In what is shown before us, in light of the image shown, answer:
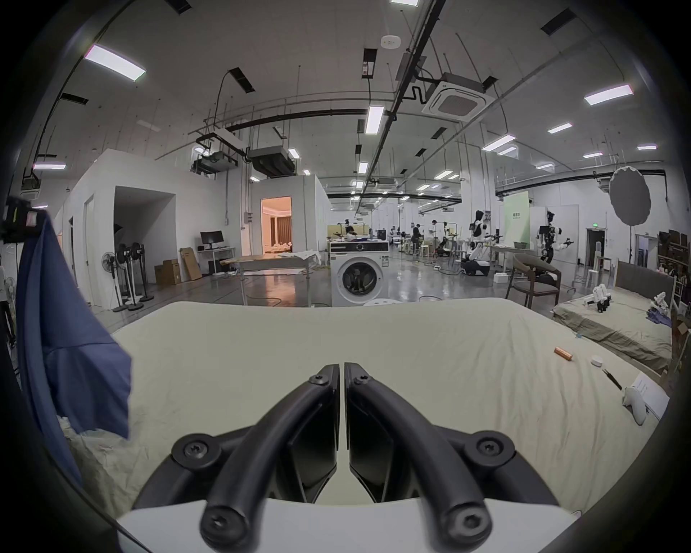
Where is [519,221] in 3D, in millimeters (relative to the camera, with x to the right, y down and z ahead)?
(4260, -1365, 3708)

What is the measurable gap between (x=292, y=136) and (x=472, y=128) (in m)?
6.867

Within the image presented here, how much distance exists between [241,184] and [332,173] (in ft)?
13.695

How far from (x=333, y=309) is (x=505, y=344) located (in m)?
0.710

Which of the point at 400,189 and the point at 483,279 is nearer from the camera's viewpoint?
the point at 483,279

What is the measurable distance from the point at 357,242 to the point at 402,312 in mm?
1196

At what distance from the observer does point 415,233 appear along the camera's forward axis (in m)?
7.443

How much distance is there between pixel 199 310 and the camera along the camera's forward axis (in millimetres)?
856

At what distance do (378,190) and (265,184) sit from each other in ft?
14.692

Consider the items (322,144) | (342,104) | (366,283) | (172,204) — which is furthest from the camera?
(322,144)

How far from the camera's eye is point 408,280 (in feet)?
13.251

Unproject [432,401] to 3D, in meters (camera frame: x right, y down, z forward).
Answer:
(0.180, 0.259, 0.353)

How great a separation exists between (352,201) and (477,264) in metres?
5.292

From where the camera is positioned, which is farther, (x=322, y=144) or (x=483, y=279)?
(x=322, y=144)

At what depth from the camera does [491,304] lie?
87.4 cm

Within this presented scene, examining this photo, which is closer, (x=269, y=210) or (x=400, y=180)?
(x=269, y=210)

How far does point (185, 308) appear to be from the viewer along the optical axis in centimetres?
86.6

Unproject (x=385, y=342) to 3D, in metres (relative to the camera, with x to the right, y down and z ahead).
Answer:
(0.123, 0.205, 0.611)

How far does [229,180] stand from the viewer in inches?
215.39

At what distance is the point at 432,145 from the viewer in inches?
290.66

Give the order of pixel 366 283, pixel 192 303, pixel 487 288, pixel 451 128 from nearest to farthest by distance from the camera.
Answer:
1. pixel 192 303
2. pixel 366 283
3. pixel 487 288
4. pixel 451 128

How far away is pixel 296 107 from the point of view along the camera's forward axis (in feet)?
15.163

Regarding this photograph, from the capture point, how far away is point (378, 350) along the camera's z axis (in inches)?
22.54
